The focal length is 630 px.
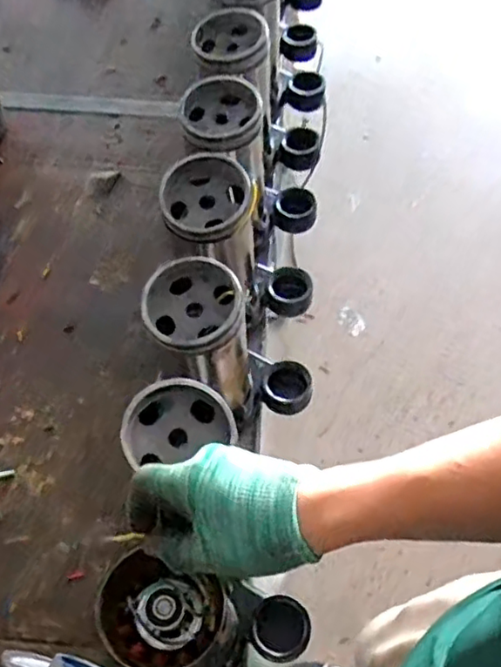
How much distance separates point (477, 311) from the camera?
173.2 cm

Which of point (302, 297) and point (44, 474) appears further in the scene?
point (302, 297)

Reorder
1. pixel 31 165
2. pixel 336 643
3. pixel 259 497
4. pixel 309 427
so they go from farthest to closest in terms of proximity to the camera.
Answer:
pixel 309 427 > pixel 336 643 > pixel 31 165 > pixel 259 497

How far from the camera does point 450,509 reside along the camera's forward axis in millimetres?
373

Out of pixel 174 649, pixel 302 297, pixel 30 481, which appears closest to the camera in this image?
pixel 174 649

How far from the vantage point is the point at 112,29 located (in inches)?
41.42

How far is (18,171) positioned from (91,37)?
31.3 centimetres

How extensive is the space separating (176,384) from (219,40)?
46.5cm

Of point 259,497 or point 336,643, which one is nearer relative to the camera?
point 259,497

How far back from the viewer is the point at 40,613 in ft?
1.917

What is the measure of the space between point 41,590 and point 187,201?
1.349 ft

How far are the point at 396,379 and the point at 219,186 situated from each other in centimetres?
108.8

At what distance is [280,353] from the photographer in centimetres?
159.1

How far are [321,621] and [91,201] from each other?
3.193ft

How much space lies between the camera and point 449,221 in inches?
77.21

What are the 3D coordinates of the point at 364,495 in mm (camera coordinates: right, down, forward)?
(69, 98, 372)

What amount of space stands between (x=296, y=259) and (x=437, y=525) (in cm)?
132.8

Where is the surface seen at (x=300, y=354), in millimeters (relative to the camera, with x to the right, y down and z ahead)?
(128, 58, 1623)

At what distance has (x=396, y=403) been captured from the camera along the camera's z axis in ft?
5.206

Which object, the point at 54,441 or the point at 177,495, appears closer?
the point at 177,495

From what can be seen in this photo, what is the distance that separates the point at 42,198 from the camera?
853 millimetres

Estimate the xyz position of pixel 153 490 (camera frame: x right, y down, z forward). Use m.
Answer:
(-0.064, 0.104, 0.404)

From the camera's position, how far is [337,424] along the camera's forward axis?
1.527 meters
